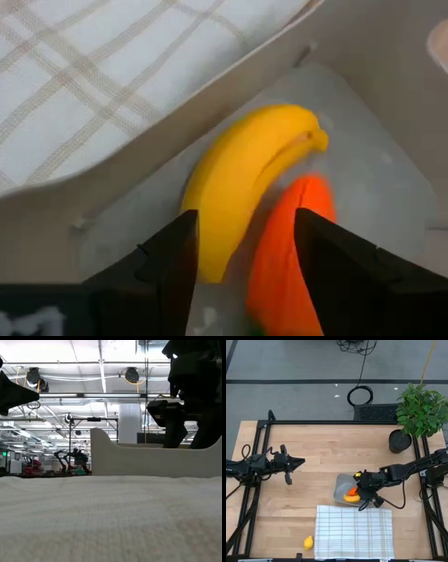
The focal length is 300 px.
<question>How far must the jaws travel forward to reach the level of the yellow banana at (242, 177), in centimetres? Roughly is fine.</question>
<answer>2 centimetres</answer>
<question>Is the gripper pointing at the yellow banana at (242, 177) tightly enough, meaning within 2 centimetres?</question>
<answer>Yes</answer>
